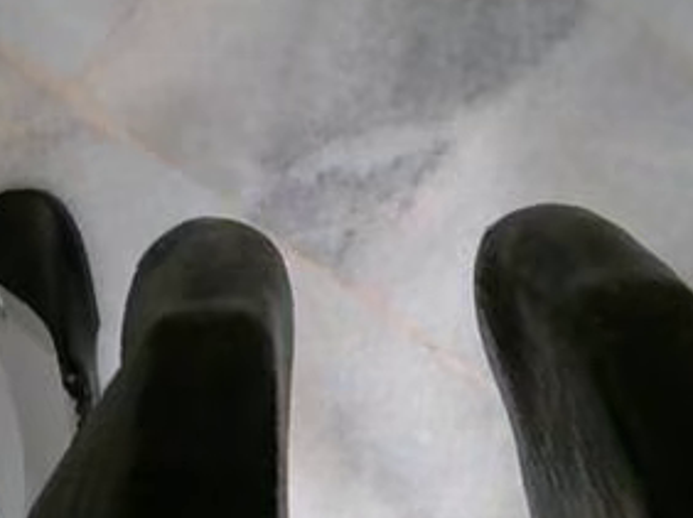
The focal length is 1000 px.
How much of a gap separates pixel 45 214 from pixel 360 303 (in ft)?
0.68

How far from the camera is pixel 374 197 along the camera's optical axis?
0.64 meters

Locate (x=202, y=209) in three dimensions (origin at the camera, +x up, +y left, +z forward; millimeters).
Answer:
(31, 92, 618)

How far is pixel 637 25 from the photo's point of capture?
0.66 m

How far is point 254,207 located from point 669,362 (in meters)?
0.56

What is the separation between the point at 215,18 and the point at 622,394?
0.57 m

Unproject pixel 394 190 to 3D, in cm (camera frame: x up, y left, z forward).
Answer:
(4.4, -3.0, 64.1)

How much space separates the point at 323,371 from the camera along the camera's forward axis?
0.64 meters

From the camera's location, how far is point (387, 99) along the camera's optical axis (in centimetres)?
63.4

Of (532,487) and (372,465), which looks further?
(372,465)

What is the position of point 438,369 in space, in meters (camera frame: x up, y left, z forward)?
(-0.073, -0.060, 0.658)

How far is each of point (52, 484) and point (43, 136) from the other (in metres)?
0.56

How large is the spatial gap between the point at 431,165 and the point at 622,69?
145mm

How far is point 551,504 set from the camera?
85mm

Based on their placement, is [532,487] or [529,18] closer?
[532,487]

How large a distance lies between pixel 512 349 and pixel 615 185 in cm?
60.1

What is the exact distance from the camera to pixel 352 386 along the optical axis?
64.8 centimetres

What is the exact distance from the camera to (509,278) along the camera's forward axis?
0.310 feet

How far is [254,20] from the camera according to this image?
61.4 cm

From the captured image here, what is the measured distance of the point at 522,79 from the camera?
0.65 meters
